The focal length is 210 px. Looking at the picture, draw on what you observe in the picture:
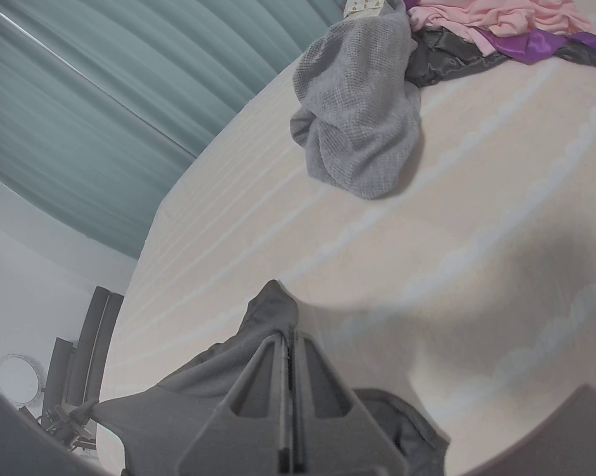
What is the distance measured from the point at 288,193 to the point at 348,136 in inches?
5.83

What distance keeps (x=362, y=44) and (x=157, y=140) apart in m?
1.641

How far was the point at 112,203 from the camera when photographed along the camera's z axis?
1.573 metres

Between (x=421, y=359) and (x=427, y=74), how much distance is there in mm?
296

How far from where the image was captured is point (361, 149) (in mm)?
166

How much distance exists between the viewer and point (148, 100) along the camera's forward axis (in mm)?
1041

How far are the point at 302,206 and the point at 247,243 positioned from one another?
10.3 cm

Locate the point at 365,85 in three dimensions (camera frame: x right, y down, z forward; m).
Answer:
(0.062, -0.133, 0.157)

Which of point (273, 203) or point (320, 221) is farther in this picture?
point (273, 203)

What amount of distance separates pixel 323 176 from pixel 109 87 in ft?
5.555

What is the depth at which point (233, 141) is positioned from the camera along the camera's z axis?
0.701 metres

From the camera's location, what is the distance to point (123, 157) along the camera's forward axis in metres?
1.290

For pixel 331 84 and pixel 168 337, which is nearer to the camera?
pixel 331 84

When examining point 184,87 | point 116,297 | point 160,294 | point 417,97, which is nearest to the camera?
point 417,97

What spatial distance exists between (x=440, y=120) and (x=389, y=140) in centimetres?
9.0

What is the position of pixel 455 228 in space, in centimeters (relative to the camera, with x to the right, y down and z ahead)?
(11.7, -0.6, 13.9)

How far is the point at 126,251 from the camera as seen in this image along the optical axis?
2.095 m

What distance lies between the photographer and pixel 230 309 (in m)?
0.265

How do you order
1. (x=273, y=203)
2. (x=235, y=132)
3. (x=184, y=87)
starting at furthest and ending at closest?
(x=184, y=87) > (x=235, y=132) > (x=273, y=203)

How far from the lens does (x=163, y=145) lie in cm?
130.5

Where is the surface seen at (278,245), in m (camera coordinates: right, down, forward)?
(-0.024, 0.009, 0.260)

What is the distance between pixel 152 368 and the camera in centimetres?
34.4

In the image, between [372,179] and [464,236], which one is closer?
[464,236]
